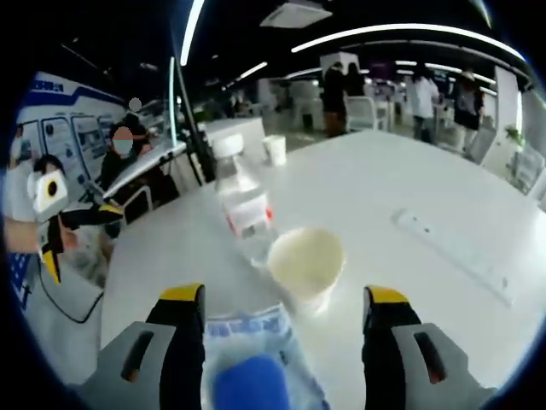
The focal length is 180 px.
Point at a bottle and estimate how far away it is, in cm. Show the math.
Location: (241, 194)
Endpoints: (222, 209), (266, 193)
Size in the image = sqrt((266 - 222)^2 + (209 - 193)^2) = 47 px
Real size: about 4.9 cm
Depth = focal length * real size / size in the image = 180 * 4.9 / 47 = 18.8 cm
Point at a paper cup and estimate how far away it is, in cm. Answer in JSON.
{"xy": [305, 260], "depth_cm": 15.3}
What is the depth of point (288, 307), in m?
0.186
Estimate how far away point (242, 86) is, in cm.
358.9
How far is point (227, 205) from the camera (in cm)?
18.1
